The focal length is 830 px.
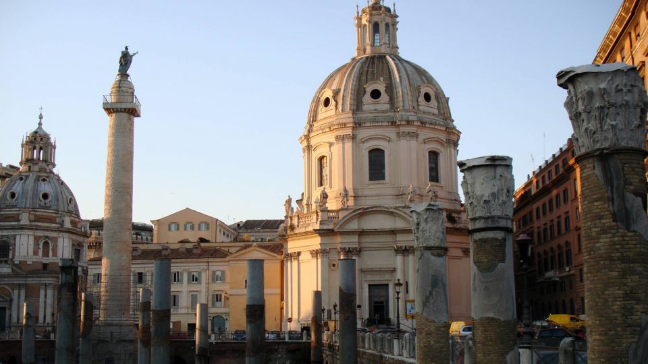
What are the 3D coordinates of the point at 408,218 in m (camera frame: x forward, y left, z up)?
(59.03, -6.00, -2.61)

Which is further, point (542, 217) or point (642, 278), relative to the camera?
point (542, 217)

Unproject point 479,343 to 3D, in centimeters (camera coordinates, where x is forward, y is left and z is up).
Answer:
(1770, -331, -344)

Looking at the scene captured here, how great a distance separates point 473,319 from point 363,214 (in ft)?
136

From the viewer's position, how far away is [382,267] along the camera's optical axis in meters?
59.5

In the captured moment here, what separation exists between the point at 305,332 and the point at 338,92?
19063 millimetres

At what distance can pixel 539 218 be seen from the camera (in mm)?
74750

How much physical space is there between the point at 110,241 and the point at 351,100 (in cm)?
2110

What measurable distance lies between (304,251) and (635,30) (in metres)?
32.7

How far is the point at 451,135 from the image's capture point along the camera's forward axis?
2549 inches

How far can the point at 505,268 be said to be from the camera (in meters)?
18.0

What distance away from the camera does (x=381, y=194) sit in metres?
61.5

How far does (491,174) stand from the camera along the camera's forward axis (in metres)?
18.8

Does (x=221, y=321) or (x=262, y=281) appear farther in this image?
(x=221, y=321)

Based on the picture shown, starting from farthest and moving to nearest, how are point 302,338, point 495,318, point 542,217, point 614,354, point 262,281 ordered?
point 542,217, point 302,338, point 262,281, point 495,318, point 614,354

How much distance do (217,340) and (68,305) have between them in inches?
771

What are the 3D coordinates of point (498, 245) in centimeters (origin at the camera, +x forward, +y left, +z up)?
(1820, -381, -139)

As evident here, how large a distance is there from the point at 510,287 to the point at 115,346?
129 ft

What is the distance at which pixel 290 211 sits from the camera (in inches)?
2618

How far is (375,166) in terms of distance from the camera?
6253 cm

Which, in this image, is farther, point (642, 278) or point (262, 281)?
point (262, 281)

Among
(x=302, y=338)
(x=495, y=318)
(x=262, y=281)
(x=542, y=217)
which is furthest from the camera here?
(x=542, y=217)

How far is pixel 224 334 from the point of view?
63.1 m
